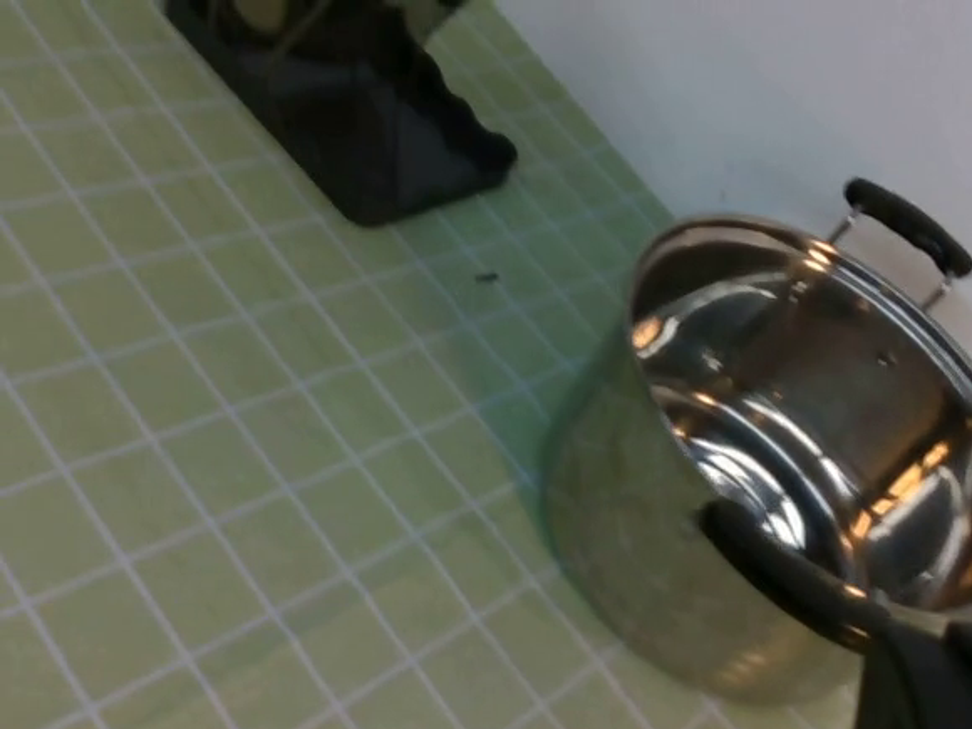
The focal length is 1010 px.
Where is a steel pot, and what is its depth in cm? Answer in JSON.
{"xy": [776, 389], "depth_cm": 58.5}
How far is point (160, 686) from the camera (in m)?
0.388
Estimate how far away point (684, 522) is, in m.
0.423
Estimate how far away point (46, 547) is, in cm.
39.9
